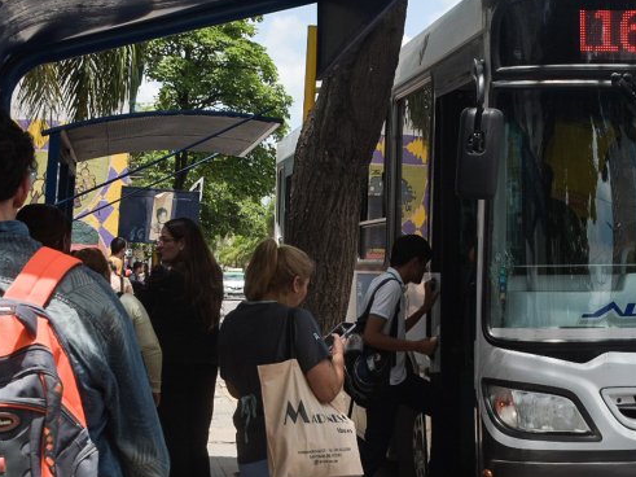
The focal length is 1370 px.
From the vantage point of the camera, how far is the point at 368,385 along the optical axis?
306 inches

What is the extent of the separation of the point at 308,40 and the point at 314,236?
4.70ft

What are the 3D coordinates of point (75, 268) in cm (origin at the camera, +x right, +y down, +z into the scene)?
(-48, 6, 273)

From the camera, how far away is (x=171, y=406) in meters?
8.15

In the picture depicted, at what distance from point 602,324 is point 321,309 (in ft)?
4.88

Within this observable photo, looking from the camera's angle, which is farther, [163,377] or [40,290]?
[163,377]

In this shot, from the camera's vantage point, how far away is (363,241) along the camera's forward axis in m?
11.1

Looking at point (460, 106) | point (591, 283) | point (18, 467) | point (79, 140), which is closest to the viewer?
point (18, 467)

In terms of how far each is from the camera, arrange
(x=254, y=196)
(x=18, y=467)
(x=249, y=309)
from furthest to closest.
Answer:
(x=254, y=196) > (x=249, y=309) > (x=18, y=467)

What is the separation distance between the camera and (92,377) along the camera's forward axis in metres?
2.69

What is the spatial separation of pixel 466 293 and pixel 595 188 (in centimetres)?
121

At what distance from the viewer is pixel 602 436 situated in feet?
22.6

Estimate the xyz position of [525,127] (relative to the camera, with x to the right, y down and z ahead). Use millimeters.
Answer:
(1099, -588, 7239)

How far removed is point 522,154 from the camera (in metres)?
7.23

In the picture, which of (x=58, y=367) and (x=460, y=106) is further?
(x=460, y=106)

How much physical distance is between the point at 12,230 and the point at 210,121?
750 centimetres

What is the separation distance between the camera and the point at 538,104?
7.25 m

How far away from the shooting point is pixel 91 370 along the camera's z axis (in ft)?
8.79

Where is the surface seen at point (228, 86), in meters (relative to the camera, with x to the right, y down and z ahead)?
(-2.75, -4.70, 42.73)

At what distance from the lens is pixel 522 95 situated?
7257 millimetres

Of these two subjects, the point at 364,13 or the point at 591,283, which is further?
the point at 591,283

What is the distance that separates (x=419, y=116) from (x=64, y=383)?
6.94 meters

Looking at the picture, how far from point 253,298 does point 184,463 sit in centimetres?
299
